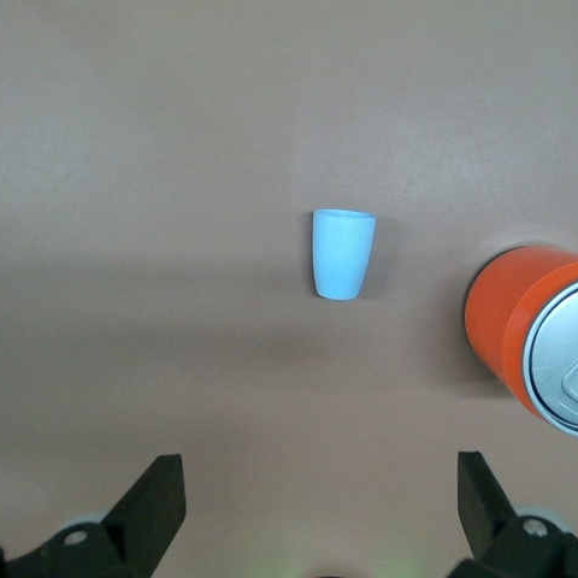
<question>How far would the fingers have to move in a straight line to touch the cup near [342, 234]?
A: 21.0cm
B: 40.7cm
C: 10.9cm</question>
<answer>B</answer>
